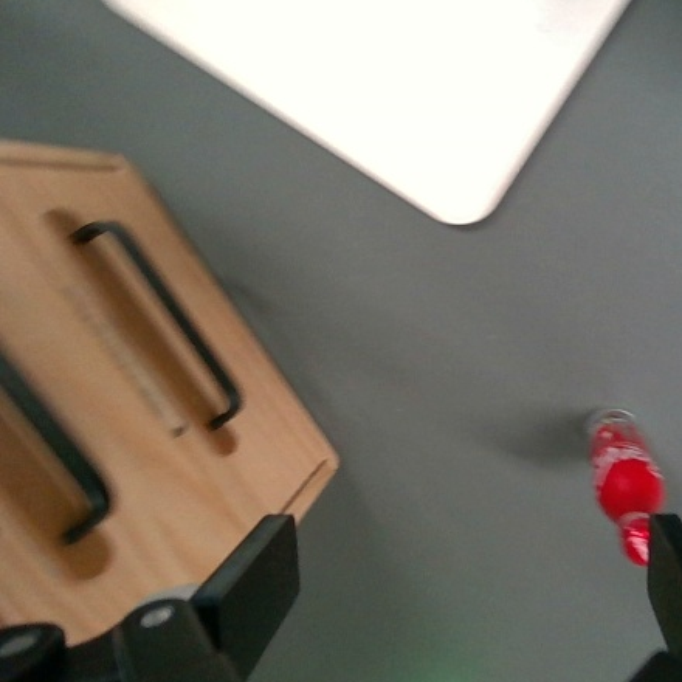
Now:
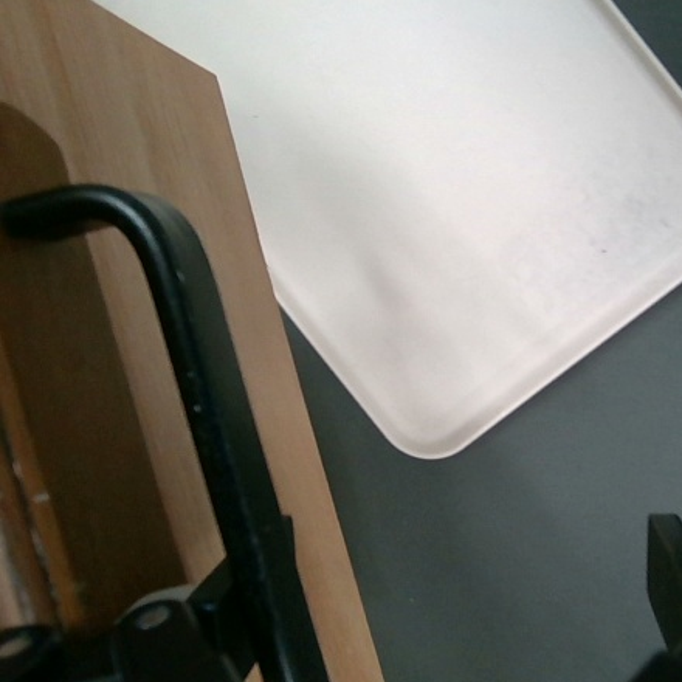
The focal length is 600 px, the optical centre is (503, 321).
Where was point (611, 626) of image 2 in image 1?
[635, 308]
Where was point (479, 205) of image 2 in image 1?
[448, 29]
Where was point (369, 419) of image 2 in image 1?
[419, 215]
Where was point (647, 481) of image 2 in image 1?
[627, 192]
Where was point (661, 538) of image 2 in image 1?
on the gripper
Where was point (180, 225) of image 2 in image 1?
moved
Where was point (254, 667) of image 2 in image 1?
on the gripper
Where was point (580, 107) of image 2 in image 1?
out of view
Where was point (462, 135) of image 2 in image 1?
out of view
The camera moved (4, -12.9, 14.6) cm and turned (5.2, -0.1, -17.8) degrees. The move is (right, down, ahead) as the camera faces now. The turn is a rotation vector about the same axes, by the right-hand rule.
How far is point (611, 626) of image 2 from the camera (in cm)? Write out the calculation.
Match in image 1: (635, 308)
Lens distortion: small
With the camera's turn undone = (635, 308) rotated by (-5.2, 0.1, 17.8) degrees = (626, 403)
Shift in y = 403 − 626 = -223 px
Pixels from centre = 403 − 321 = 82 px
Depth = (focal length × move down − pixels from centre × move ahead) / shift = (600 × (-12.9) − 82 × 14.6) / (-223) = (-7740 − 1197.2) / (-223) = -8937.2 / (-223) = 40.1 cm
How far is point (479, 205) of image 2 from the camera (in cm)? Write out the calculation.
Match in image 1: (448, 29)
Lens distortion: small
With the camera's turn undone = (448, 29) rotated by (-5.2, 0.1, 17.8) degrees = (531, 90)
Shift in y = 90 − 205 = -115 px
Pixels from centre = 90 − 321 = -231 px
Depth = (focal length × move down − pixels from centre × move ahead) / shift = (600 × (-12.9) − (-231) × 14.6) / (-115) = (-7740 − (-3372.6)) / (-115) = -4367.4 / (-115) = 38.0 cm
